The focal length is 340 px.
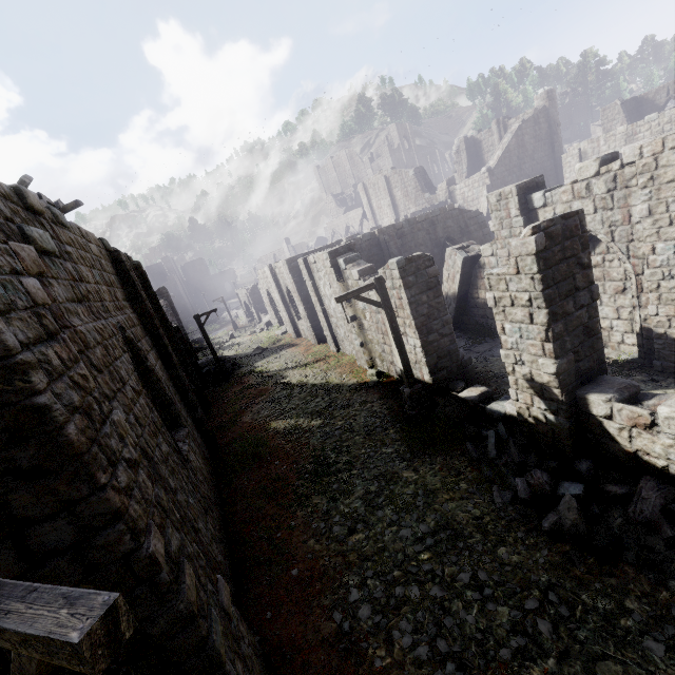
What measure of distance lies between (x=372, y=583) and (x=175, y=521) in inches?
153

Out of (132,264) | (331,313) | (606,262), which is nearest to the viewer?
(606,262)

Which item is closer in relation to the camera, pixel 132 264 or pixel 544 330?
pixel 544 330

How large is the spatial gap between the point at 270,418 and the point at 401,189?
3448 centimetres

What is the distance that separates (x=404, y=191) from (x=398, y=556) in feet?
131

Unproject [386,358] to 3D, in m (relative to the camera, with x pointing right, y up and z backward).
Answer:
(2.12, -0.89, -14.56)

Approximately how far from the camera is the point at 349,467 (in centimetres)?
966

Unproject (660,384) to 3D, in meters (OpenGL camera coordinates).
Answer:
(8.52, -1.24, -8.89)

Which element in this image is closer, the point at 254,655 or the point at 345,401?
the point at 254,655

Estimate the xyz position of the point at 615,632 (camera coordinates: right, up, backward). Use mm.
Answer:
(3718, -3944, -4516)

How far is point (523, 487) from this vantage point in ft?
22.3

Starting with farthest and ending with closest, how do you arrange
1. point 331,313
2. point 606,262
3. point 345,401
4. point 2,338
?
point 331,313 > point 345,401 > point 606,262 > point 2,338

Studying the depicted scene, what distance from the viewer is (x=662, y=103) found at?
34156 millimetres

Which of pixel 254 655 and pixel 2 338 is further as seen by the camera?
pixel 254 655

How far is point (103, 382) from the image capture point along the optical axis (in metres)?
5.29

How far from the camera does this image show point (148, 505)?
389cm

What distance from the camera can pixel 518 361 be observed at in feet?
23.4

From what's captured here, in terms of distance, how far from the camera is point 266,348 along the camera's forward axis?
2844 cm

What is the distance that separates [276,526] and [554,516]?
237 inches

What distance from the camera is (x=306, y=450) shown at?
1122cm

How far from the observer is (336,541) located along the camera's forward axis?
7348 millimetres

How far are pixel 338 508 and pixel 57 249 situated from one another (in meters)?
7.85

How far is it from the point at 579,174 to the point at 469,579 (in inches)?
415
